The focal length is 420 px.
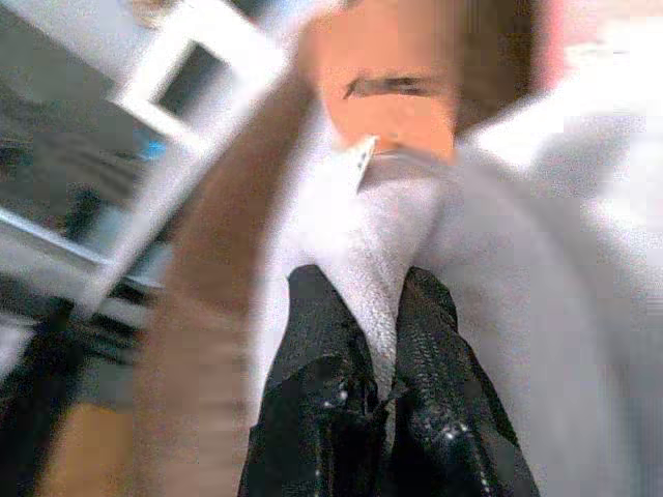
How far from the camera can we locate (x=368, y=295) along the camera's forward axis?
68 millimetres

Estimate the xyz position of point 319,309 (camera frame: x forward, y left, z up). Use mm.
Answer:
(68, 2, -10)

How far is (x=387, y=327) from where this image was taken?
6.5 cm

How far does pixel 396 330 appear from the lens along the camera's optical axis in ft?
0.214

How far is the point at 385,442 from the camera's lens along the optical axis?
0.061m

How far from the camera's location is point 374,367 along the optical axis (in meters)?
0.062

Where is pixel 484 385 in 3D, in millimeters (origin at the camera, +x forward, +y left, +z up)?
(61, -22, -20)

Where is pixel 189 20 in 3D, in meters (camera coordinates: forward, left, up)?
(1.032, 0.350, 0.551)

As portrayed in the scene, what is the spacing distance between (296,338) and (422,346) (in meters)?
0.019

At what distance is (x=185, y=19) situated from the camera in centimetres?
102.9

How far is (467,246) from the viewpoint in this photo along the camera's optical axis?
0.345ft

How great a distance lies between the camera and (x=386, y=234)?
77 millimetres

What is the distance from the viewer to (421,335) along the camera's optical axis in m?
0.064
